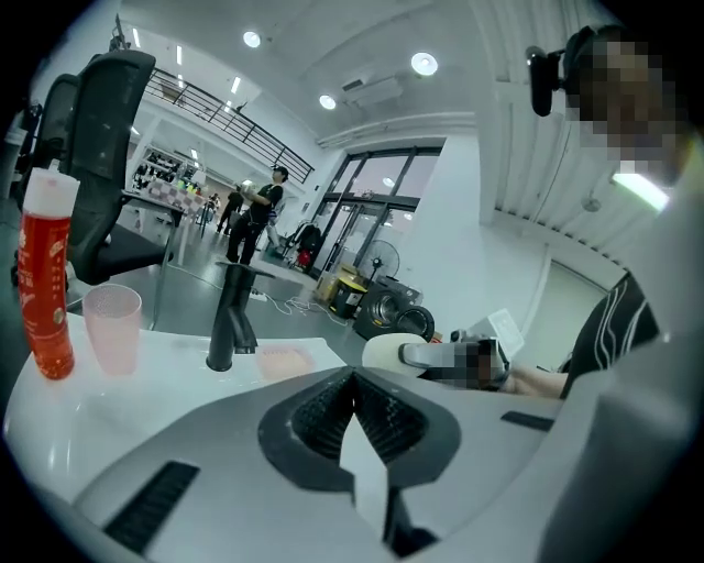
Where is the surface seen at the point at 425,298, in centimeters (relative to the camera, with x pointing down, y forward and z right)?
(26.0, 248.3, 116.5)

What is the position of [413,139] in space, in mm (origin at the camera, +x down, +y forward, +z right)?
(-3697, 3344, 1591)

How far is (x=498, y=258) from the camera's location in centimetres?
194.3

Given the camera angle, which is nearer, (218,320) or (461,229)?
(218,320)

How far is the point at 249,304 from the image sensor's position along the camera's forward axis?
1503 mm

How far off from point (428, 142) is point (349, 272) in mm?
3872

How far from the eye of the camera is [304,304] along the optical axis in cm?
232.5

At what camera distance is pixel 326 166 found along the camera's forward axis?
5.077m

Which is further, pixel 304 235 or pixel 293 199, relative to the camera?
pixel 293 199

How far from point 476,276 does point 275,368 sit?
2699mm

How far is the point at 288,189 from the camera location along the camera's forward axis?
5.231 m

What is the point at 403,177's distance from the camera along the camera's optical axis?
142.11 inches

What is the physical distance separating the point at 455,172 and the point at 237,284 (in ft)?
12.455

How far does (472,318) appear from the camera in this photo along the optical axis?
6.631ft

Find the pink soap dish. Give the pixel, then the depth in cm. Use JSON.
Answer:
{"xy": [288, 360], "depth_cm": 33.5}

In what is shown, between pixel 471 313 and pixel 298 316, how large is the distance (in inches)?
91.53

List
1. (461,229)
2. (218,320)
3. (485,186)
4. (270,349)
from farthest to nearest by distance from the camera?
1. (461,229)
2. (485,186)
3. (270,349)
4. (218,320)

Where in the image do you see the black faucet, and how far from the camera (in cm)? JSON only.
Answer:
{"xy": [228, 320], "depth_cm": 19.5}

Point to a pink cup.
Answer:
(113,329)

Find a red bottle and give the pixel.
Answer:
(47,280)

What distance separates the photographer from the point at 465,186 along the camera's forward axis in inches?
93.33
